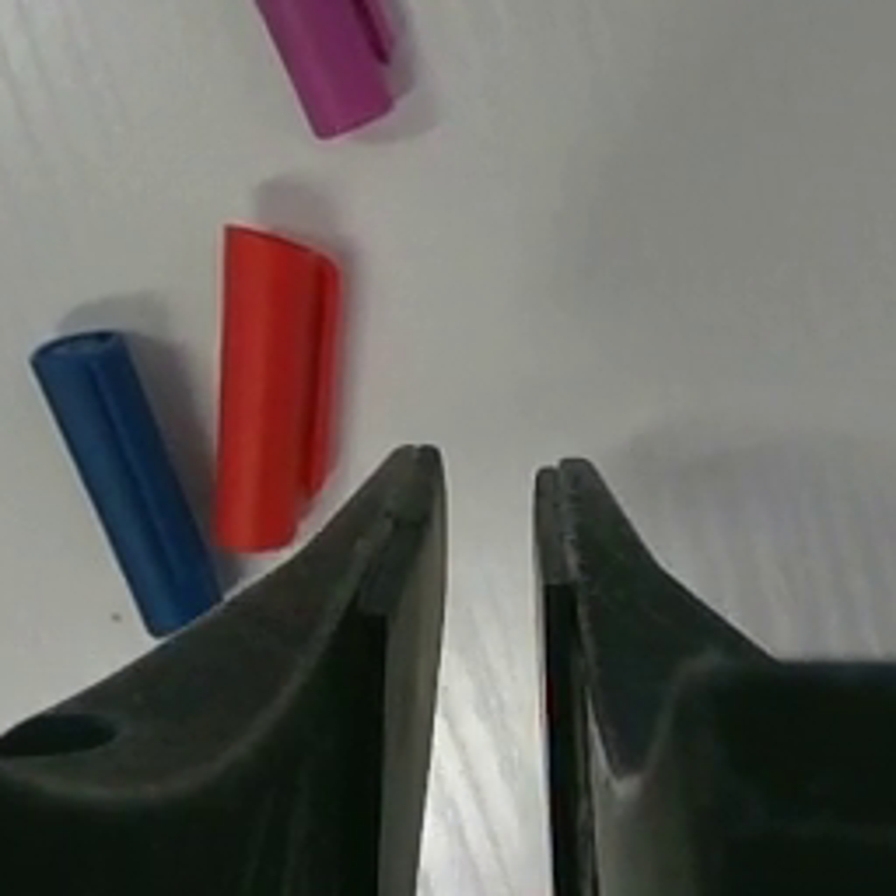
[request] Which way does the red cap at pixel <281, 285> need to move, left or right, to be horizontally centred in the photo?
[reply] Right
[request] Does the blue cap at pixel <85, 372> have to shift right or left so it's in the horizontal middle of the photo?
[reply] Right
